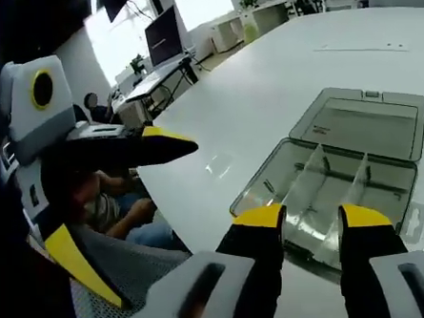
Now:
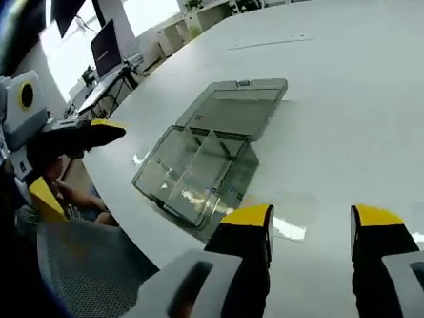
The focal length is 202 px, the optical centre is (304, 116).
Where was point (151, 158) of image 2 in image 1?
[258, 178]
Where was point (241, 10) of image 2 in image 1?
[298, 12]
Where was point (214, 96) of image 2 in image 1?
[330, 105]
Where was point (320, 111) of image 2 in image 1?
out of view
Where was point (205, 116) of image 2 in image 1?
[330, 129]
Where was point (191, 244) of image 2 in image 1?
[325, 290]
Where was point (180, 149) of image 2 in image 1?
[290, 166]
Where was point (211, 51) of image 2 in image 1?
[291, 50]
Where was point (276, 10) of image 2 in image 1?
[352, 14]
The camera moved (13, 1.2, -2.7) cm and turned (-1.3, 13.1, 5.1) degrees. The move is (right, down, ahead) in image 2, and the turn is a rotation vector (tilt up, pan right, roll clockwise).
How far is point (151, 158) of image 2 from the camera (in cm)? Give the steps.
In image 1: (258, 178)
Lens distortion: too large to triangulate
Depth ≈ 23.0 cm
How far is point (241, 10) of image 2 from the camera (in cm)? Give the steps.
In image 1: (298, 12)
Lens distortion: too large to triangulate
Depth ≈ 374.4 cm
